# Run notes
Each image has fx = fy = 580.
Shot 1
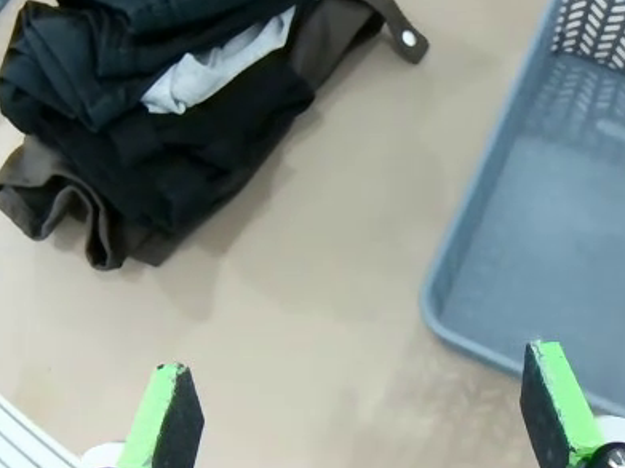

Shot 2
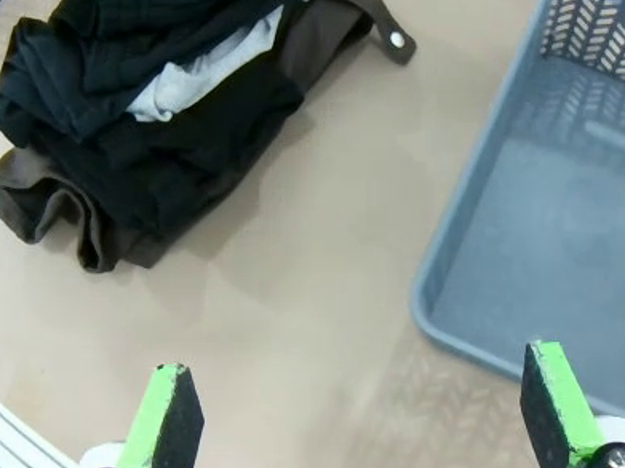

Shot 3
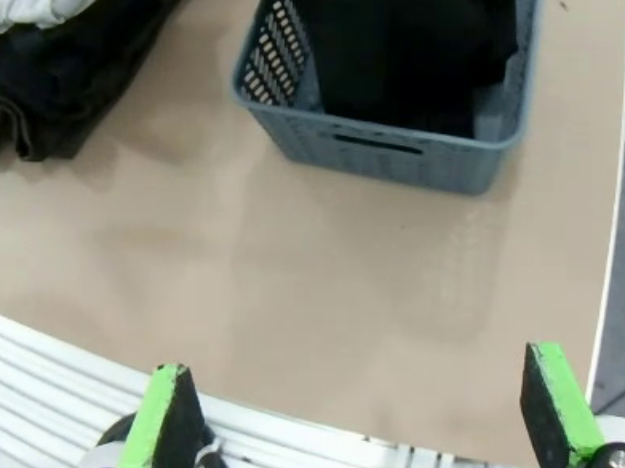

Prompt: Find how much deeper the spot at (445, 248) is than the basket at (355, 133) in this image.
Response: About 7.1 cm

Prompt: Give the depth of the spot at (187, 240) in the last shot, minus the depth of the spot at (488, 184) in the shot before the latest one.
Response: 8.9 cm

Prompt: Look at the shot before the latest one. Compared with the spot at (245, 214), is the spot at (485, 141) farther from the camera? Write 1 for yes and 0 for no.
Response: 0

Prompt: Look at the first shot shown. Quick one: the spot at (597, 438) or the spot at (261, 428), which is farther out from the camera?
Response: The spot at (261, 428)

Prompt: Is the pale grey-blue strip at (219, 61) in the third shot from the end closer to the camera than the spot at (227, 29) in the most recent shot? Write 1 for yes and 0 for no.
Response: 1

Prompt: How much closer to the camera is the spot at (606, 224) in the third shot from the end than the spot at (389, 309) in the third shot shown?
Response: 6.8 cm

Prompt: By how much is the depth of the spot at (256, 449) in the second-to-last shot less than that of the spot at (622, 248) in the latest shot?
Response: 88.2 cm

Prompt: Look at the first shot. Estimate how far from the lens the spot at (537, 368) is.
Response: About 12.1 cm

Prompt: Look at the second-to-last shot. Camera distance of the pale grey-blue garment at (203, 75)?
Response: About 38.3 cm

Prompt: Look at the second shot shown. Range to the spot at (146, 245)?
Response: About 47.1 cm

